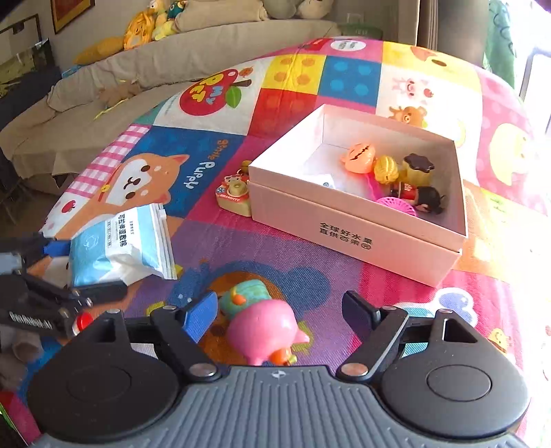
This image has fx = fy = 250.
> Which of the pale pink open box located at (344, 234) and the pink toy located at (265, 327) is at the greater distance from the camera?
I think the pale pink open box.
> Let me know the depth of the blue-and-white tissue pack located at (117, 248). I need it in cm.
20.1cm, roughly.
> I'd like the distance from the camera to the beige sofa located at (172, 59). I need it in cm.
102.0cm from the camera.
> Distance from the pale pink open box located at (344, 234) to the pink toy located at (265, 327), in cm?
They're about 10.9cm apart.
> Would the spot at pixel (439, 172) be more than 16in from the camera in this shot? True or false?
False.
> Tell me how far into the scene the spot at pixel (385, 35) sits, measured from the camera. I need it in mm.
Close to 692mm.
